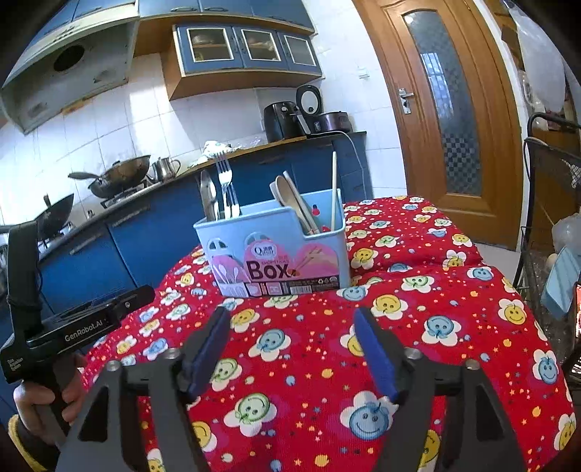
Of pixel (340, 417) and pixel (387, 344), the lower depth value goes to pixel (387, 344).
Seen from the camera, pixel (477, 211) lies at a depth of 1.041 meters.
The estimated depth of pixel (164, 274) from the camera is 0.726 meters.
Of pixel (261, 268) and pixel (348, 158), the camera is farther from pixel (348, 158).
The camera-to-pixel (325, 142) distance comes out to 1.163 meters.
